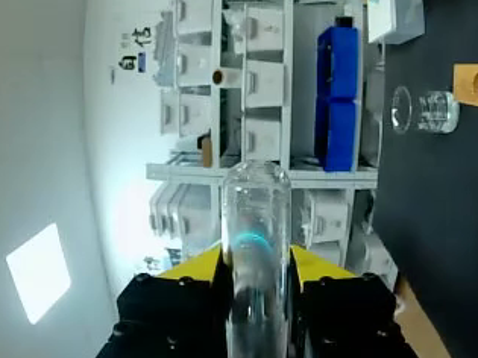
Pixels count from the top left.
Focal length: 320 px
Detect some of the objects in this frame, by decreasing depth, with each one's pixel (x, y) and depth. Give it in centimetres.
- white storage bin: [193, 220], 203.0 cm
- white storage bin: [170, 100], 200.8 cm
- white storage bin: [366, 254], 199.0 cm
- white storage bin: [194, 109], 198.4 cm
- white storage bin: [261, 137], 192.0 cm
- white storage bin: [193, 62], 188.6 cm
- white storage bin: [325, 220], 185.7 cm
- blue storage bin: [334, 131], 178.7 cm
- white storage bin: [264, 85], 176.9 cm
- white storage bin: [264, 26], 176.5 cm
- blue storage bin: [337, 47], 170.4 cm

